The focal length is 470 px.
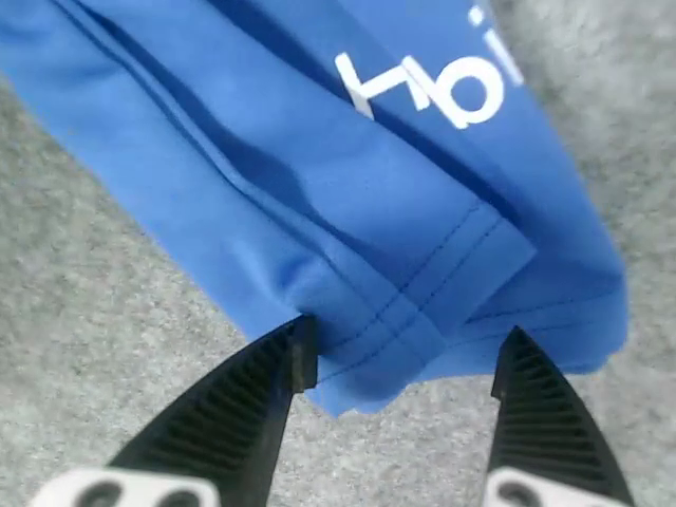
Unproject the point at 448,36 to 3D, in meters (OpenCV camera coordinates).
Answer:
(0.020, -0.045, 0.099)

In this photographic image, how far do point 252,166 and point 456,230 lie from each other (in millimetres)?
55

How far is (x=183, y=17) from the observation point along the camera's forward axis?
10.7 centimetres

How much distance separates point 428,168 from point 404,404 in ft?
0.290

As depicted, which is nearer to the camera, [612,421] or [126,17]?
[126,17]

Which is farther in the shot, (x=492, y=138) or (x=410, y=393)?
(x=410, y=393)

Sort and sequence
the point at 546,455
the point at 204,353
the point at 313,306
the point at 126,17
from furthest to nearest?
the point at 204,353 → the point at 313,306 → the point at 126,17 → the point at 546,455

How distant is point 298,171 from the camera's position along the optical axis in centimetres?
12.4

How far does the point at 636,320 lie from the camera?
144mm

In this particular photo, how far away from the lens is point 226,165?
0.123 metres

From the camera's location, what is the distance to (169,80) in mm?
115

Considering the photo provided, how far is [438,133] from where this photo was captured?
117mm

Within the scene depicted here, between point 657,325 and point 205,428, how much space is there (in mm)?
133

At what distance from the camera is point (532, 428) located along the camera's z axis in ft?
0.292

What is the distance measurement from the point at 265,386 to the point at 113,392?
0.093 m

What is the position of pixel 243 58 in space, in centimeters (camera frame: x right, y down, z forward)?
(-2.5, -4.6, 11.2)

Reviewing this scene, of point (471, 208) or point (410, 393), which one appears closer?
point (471, 208)

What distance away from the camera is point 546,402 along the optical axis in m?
0.095

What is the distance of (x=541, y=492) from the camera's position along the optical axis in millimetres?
73

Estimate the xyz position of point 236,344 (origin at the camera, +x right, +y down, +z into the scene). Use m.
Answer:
(-0.037, 0.029, 0.154)

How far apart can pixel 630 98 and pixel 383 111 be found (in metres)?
0.059

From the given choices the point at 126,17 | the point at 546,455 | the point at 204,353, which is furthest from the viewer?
the point at 204,353

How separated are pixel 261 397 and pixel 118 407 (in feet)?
0.326
